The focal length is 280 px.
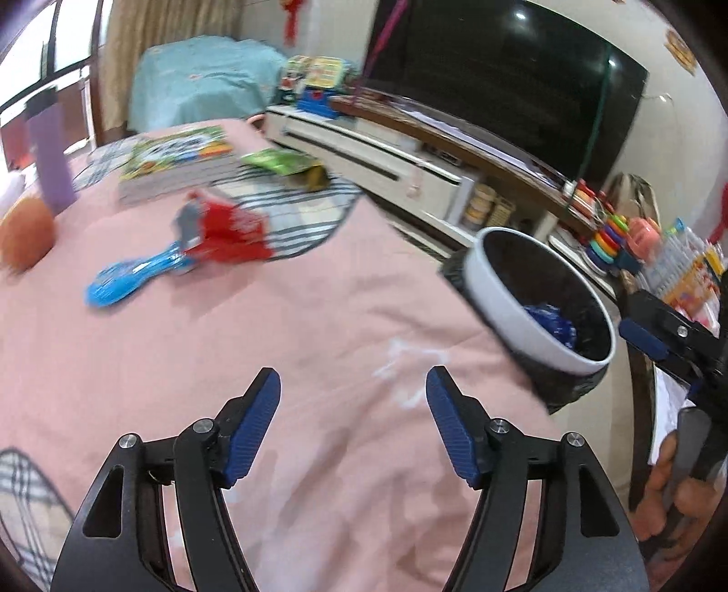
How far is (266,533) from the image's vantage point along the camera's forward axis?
102 millimetres

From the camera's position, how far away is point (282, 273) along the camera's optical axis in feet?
0.738

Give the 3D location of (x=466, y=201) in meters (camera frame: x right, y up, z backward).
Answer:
(0.462, 0.388, -1.009)

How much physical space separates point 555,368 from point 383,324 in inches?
5.91

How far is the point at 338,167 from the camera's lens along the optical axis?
125.7cm

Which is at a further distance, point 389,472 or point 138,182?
point 138,182

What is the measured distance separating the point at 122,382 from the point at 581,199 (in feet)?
4.079

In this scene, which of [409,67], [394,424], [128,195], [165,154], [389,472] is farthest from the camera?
[409,67]

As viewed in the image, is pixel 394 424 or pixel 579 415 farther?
pixel 579 415

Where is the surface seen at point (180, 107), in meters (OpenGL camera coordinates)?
(-0.890, 1.004, -1.009)

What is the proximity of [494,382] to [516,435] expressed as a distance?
0.139 m

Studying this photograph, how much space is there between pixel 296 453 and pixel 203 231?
15.3cm

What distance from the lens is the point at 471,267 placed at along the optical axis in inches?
9.74

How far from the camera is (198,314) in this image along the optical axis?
0.183 metres

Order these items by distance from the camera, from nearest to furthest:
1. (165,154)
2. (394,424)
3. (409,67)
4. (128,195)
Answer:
1. (394,424)
2. (128,195)
3. (165,154)
4. (409,67)

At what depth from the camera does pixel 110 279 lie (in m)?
0.168

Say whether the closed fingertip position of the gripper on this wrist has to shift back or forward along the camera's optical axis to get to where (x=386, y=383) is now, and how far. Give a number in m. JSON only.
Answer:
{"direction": "forward", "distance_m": 0.046}

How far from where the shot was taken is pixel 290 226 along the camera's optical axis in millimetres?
268

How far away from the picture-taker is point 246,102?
1.225 metres

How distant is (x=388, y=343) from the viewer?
0.198 meters

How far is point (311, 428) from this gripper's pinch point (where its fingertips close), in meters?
0.049

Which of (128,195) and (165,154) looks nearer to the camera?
(128,195)

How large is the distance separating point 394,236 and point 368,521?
24.9cm

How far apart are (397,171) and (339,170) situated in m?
0.317

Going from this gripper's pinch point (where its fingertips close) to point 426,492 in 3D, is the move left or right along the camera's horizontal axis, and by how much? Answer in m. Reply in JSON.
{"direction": "right", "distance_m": 0.044}

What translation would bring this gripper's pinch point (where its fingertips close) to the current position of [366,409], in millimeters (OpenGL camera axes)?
(10, -32, -32)

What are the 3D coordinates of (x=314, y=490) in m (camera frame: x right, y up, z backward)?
(-0.019, -0.102, -0.124)
